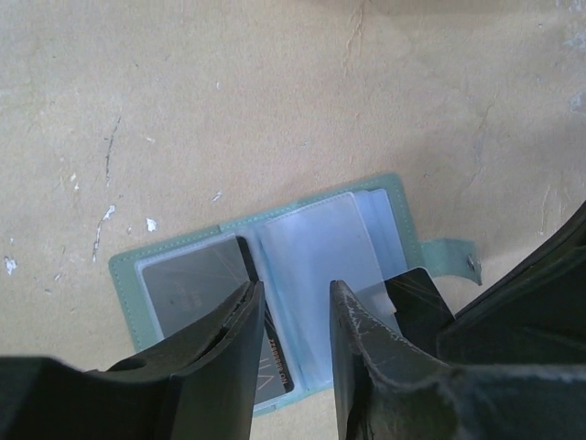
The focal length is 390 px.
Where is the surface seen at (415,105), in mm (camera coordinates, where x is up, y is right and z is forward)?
(65, 70, 220)

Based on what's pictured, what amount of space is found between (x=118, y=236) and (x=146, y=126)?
0.059 metres

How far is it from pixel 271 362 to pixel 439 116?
16.5cm

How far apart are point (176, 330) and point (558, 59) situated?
27.1cm

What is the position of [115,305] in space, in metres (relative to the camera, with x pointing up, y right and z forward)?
(-0.044, -0.092, 0.208)

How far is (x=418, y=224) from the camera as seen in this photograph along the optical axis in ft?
0.725

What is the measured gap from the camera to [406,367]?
0.069 meters

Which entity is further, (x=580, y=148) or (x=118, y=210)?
(x=580, y=148)

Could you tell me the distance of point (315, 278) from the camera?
206 mm

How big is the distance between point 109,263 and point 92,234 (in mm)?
17

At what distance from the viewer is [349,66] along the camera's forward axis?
217mm

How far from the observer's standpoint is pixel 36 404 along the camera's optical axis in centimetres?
3.4

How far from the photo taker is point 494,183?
22.4 centimetres

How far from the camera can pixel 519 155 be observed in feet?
0.740

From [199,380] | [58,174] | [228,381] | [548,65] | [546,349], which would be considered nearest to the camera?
[199,380]

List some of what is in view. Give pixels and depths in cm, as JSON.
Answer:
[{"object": "sage-green card holder", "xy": [129, 275], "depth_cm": 20.8}, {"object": "grey credit card", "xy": [187, 284], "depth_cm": 21.0}, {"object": "dark card", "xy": [277, 362], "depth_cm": 20.6}]

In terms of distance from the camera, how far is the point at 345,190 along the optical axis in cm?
21.7

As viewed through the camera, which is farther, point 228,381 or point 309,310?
point 309,310
